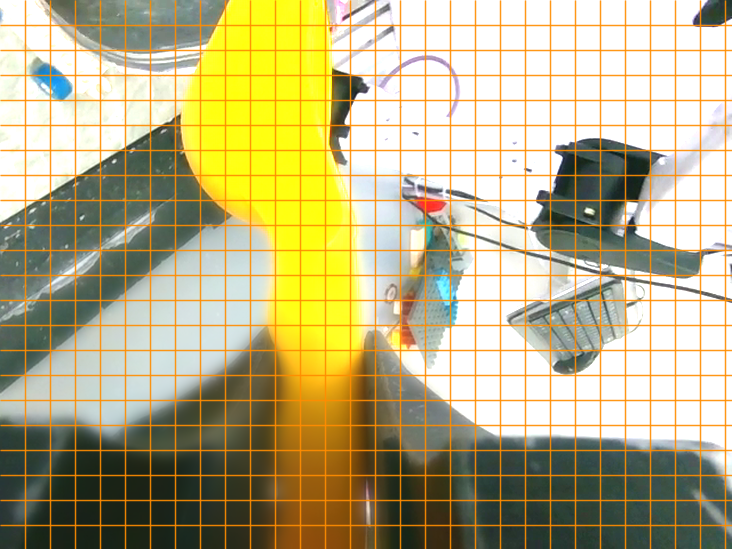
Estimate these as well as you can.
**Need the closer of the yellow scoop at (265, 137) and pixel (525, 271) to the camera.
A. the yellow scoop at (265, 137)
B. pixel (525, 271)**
A

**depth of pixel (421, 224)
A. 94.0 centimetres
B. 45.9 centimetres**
A

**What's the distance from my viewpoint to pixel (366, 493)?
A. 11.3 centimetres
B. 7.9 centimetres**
A

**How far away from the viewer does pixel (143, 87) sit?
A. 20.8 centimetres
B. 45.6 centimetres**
B

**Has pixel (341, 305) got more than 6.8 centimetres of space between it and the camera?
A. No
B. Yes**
B

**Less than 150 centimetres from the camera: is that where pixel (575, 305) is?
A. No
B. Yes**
B

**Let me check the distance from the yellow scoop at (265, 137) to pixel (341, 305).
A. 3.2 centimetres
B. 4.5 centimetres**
B

